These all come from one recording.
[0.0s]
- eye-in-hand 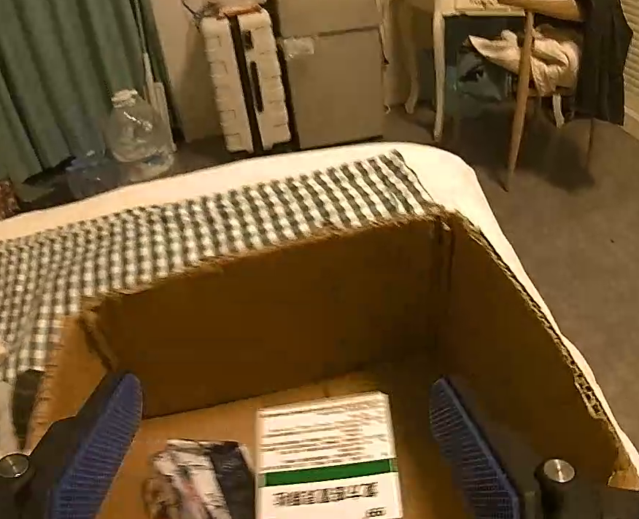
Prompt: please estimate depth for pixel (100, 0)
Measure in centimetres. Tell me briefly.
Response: Approximately 162.9 centimeters.

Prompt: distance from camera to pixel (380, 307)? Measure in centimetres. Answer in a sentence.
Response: I'd estimate 31.4 centimeters.

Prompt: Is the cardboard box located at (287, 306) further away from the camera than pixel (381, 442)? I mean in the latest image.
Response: Yes

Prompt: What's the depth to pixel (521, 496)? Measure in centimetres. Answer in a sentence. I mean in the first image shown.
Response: I'd estimate 6.8 centimeters.

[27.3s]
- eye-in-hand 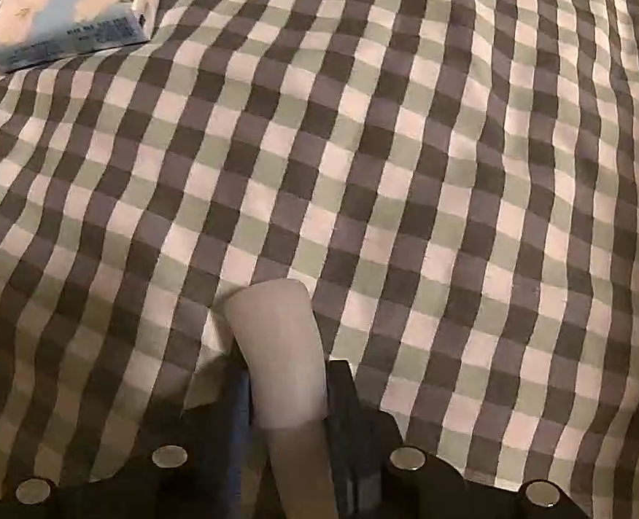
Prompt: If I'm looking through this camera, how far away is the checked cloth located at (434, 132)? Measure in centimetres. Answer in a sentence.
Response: The camera is 13.2 centimeters from the checked cloth located at (434, 132).

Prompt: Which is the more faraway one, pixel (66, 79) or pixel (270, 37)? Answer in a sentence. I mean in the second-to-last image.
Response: It's pixel (66, 79).

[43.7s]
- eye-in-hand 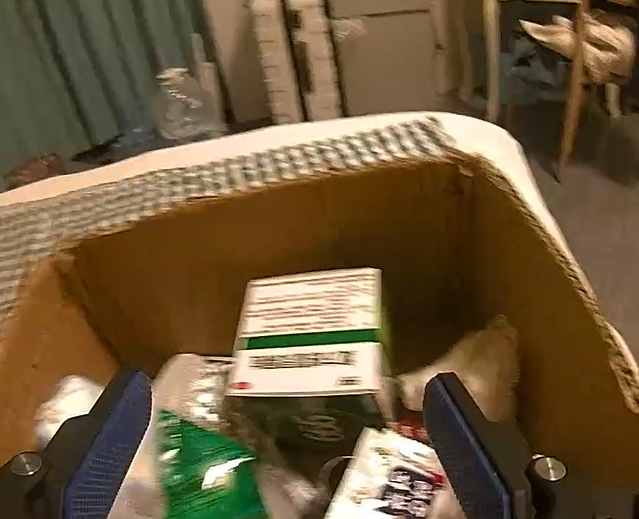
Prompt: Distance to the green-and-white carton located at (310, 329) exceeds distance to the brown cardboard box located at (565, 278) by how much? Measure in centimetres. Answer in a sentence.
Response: I'd say 6.5 centimeters.

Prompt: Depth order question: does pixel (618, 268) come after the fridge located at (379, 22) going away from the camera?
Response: No

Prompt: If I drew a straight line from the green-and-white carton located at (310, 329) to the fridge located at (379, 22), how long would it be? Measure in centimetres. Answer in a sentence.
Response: My estimate is 161.1 centimeters.

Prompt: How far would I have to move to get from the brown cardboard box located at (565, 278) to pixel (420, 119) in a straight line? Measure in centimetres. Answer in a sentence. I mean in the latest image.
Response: That's roughly 42.9 centimeters.

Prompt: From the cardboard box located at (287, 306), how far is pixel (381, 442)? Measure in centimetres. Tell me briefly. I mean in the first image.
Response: Looks like 11.0 centimeters.

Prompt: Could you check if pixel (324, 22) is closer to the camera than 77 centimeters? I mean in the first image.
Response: No

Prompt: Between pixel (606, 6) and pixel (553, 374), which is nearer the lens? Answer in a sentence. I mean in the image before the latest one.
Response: Pixel (553, 374) is nearer the lens.

